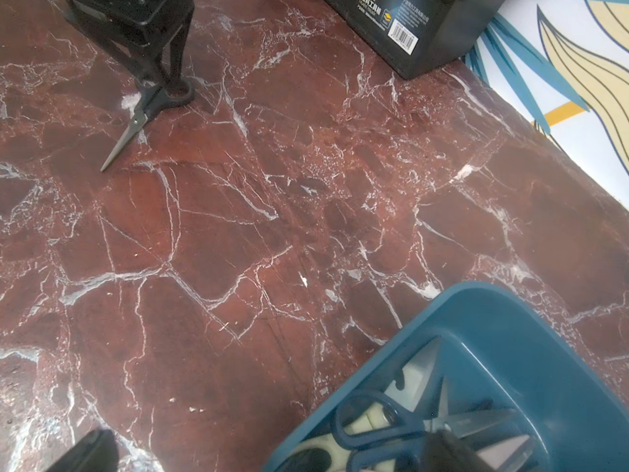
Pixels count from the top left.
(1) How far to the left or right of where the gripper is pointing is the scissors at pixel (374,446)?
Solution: About 6.8 cm right, I think.
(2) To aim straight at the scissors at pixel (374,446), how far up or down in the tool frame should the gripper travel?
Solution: Nudge it 10.8 cm down.
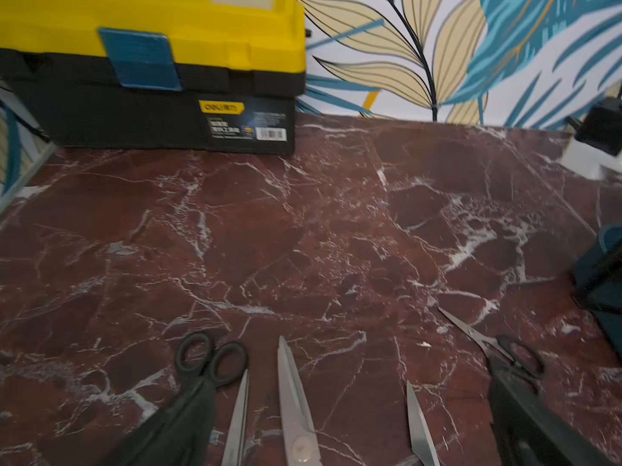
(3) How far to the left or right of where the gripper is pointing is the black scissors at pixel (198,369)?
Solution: About 13.3 cm left, I think.
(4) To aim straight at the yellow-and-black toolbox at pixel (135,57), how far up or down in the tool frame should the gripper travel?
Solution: Nudge it 9.9 cm up.
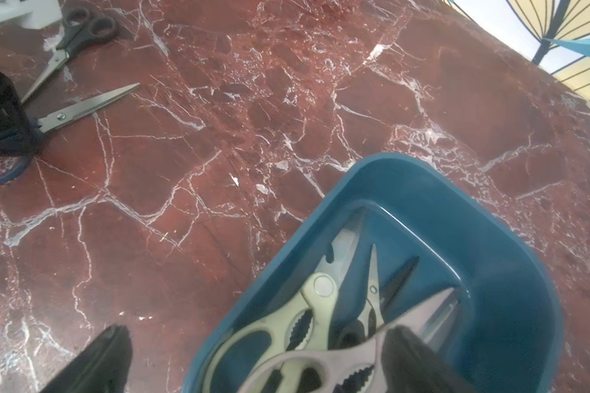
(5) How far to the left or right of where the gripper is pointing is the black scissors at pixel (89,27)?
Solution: About 18.9 cm left, I think.
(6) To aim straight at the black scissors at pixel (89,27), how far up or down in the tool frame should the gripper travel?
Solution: Nudge it 7.2 cm up.
